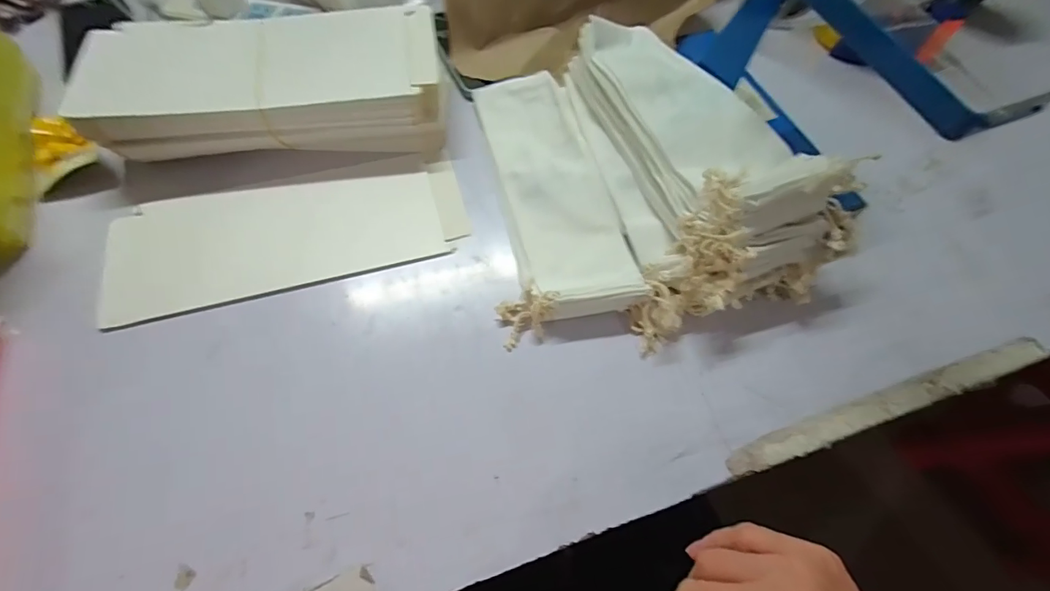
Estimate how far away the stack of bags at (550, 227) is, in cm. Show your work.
Edge pixels: (500, 81), (580, 316)
Real size ≈ 25.5 cm
Apparent size = sqrt((580 - 500)^2 + (316 - 81)^2) = 248 px
Focal length ≈ 440 px
Depth = focal length * real size / apparent size = 440 * 25.5 / 248 = 45.2 cm
